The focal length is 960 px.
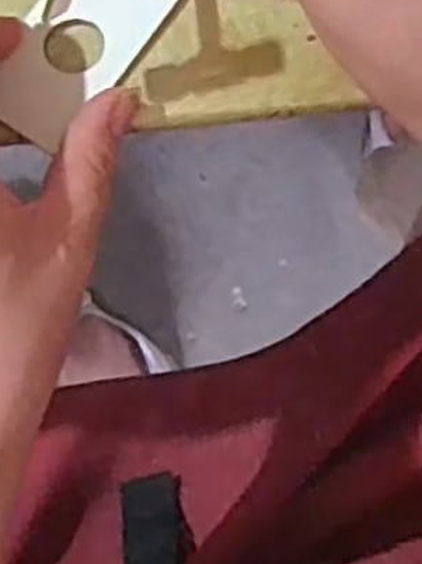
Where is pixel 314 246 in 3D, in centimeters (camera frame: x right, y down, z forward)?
(11.9, -4.2, 111.1)

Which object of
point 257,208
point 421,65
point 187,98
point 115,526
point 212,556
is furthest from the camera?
point 257,208

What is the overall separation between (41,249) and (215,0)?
124mm

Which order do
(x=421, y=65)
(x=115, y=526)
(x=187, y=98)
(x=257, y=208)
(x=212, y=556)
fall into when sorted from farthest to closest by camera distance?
(x=257, y=208), (x=115, y=526), (x=212, y=556), (x=187, y=98), (x=421, y=65)

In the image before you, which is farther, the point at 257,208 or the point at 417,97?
the point at 257,208

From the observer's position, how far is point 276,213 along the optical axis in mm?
1115

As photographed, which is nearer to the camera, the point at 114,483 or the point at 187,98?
the point at 187,98

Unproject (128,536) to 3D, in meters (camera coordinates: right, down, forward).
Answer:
(-0.046, 0.138, 0.552)

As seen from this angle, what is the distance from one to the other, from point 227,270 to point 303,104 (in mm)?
749

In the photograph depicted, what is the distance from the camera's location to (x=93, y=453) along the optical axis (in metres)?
0.588

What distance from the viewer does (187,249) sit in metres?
1.105

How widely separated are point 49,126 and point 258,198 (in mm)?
773

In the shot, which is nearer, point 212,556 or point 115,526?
point 212,556

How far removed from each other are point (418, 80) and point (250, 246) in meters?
0.821

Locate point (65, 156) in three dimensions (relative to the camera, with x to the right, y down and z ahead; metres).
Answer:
(-0.052, -0.044, 0.337)

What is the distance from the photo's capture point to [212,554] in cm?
49.4

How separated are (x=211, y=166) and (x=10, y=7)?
750 mm

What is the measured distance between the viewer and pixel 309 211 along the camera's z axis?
1113 mm

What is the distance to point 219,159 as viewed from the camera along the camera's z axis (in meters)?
1.113

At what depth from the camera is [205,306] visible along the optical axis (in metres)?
1.102

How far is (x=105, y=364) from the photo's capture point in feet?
3.118

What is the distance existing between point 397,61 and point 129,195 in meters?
0.815

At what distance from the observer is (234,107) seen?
0.359 m
